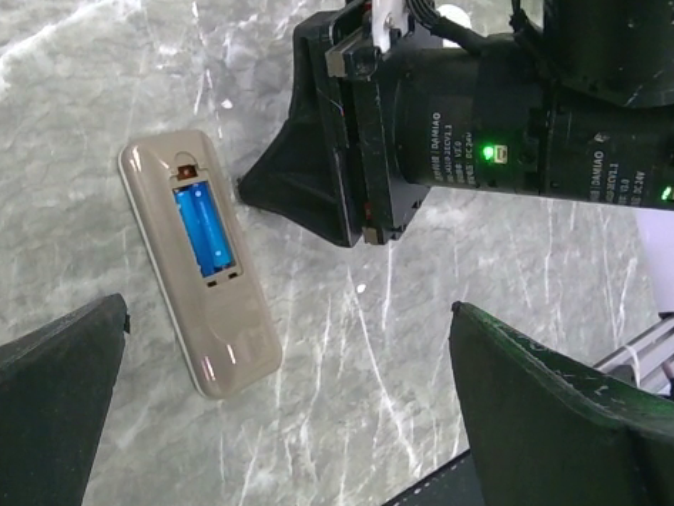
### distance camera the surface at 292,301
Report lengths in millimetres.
Approximately 327 millimetres.

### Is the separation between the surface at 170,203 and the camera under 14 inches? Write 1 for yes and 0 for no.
1

